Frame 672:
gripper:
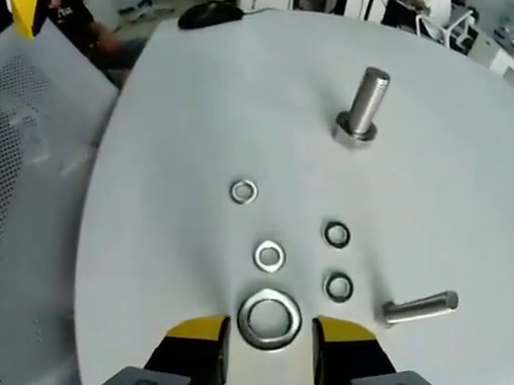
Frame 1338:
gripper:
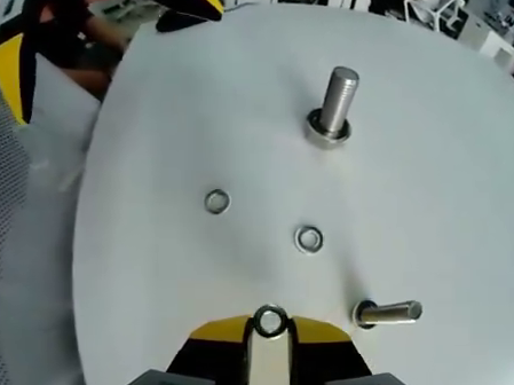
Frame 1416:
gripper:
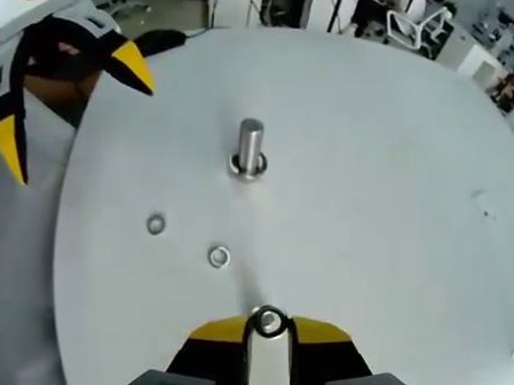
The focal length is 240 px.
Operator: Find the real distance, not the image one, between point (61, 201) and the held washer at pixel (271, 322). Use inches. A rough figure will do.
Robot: 10 inches.
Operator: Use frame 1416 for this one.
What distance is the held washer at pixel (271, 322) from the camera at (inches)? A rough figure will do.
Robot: 5 inches.
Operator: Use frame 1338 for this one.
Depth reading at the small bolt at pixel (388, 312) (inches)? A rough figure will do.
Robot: 4 inches.
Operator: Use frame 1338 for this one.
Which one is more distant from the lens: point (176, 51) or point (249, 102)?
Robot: Point (176, 51).
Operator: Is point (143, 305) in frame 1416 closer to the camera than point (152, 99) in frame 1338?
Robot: Yes.
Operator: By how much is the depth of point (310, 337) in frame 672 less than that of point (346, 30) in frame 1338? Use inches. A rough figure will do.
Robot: 8 inches.
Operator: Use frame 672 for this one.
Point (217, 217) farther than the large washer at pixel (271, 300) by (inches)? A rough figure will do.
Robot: 1 inch.
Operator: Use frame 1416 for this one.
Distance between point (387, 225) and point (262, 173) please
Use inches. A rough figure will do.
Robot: 6 inches.
